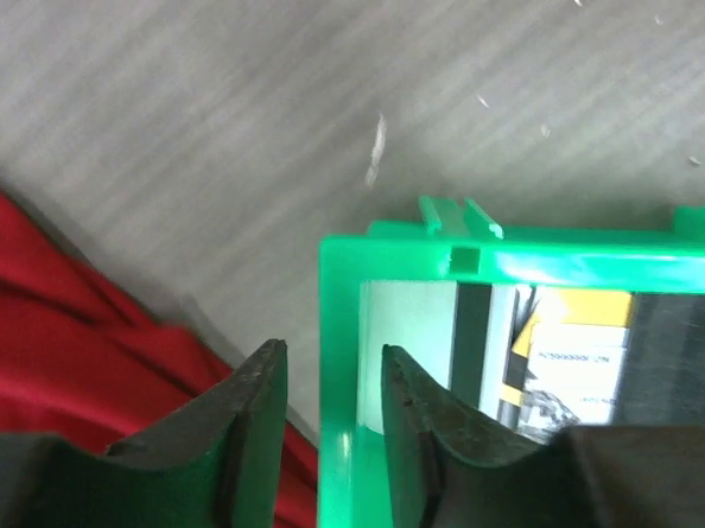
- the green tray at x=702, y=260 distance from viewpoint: 11.1 centimeters
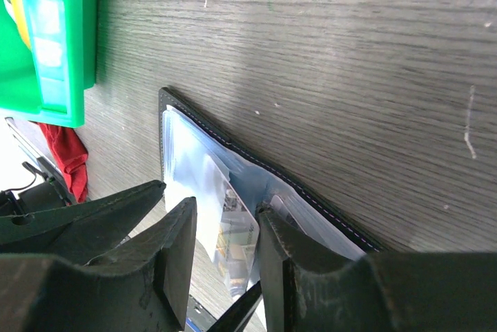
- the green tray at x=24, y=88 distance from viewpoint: 22.6 centimeters
